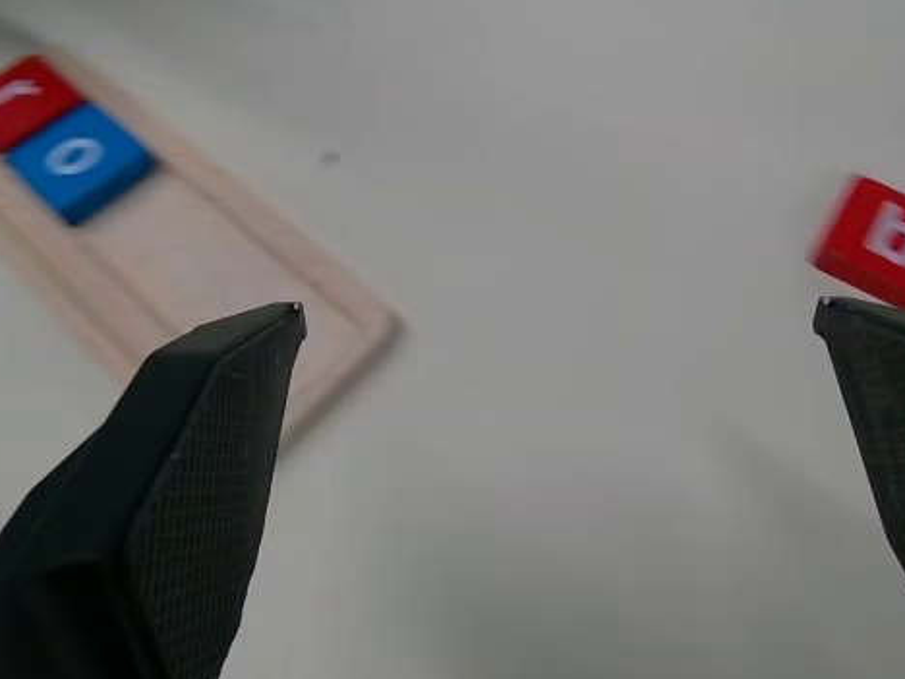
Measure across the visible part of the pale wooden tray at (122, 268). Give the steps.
True span ≈ 5.8 cm
Edge pixels: (72, 329), (211, 163)
Span in pixels = √((211 - 72)² + (329 - 163)²) = 217 px
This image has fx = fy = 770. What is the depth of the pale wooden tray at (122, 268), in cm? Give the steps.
Distance = focal length × true span / span in pixels = 770 × 5.8 / 217 = 20.6 cm
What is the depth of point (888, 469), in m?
0.09
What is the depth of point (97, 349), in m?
0.19
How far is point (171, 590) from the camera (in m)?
0.06
